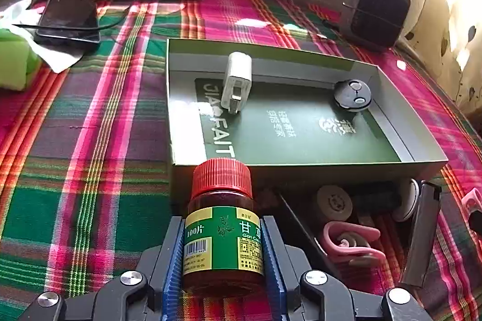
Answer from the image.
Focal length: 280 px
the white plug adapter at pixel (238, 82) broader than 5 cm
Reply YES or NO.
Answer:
NO
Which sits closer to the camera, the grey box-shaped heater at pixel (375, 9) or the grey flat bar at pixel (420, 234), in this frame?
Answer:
The grey flat bar
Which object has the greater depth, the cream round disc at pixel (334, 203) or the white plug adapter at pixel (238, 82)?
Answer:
The white plug adapter
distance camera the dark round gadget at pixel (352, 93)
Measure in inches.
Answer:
Roughly 10.2 in
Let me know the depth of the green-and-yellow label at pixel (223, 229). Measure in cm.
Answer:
Roughly 9.9 cm
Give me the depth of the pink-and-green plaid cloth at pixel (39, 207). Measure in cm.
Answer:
Roughly 14.6 cm
